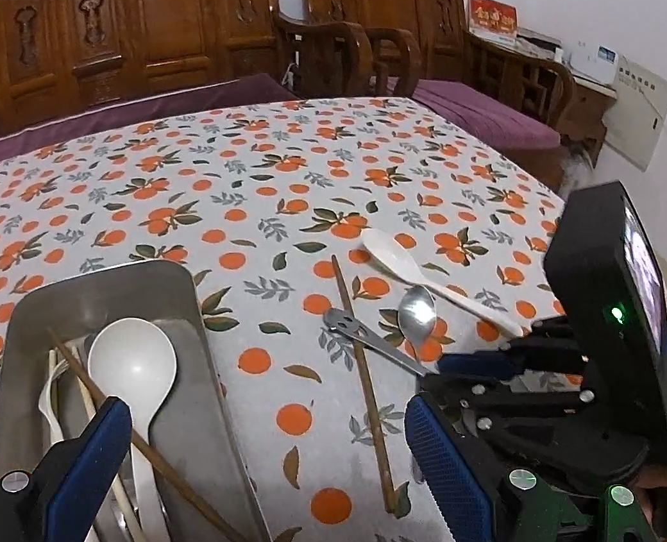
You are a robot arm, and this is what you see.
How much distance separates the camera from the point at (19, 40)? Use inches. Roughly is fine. Looks like 30 inches.
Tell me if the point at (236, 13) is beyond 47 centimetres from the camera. yes
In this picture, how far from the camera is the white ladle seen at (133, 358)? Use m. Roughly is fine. Roughly 0.21 metres.
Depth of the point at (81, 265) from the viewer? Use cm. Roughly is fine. That's 29 centimetres.
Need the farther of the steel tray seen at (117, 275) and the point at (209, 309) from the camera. The point at (209, 309) is deeper.
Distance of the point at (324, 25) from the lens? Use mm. Roughly 807 millimetres from the viewpoint.
